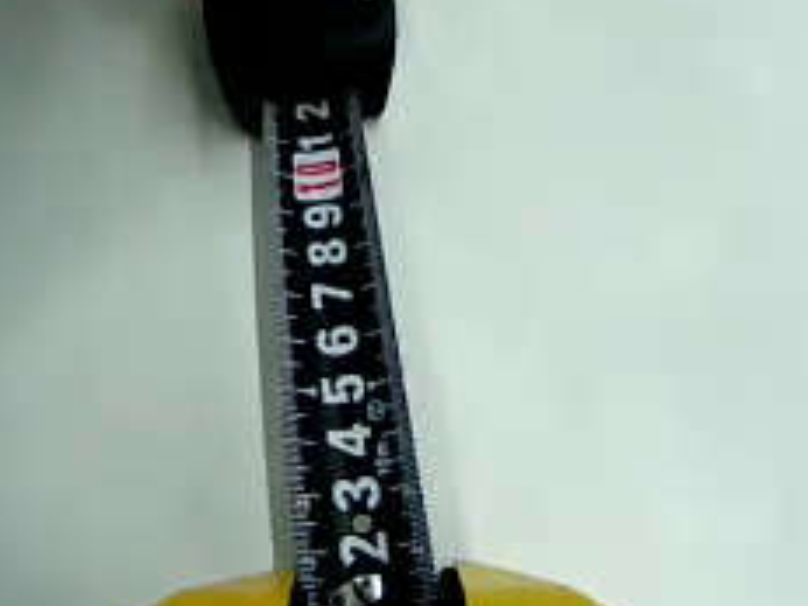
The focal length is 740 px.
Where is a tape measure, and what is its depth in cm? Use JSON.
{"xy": [344, 415], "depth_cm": 13.2}
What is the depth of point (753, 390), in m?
0.141
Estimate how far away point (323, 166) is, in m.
0.163
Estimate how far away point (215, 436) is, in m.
0.143
